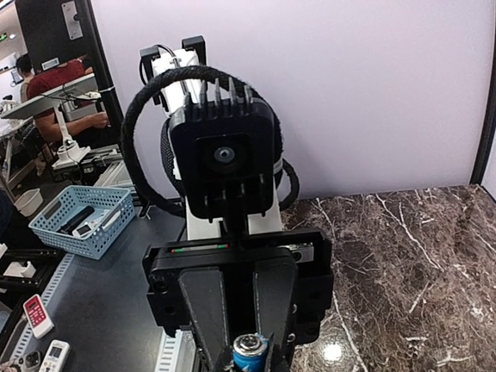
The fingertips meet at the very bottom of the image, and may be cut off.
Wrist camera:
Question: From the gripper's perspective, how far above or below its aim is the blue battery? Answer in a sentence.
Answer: The vertical component of the blue battery's offset from the gripper axis, in the wrist image, is 1.7cm up.

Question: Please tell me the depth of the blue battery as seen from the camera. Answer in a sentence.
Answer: The blue battery lies at roughly 7.9cm from the camera.

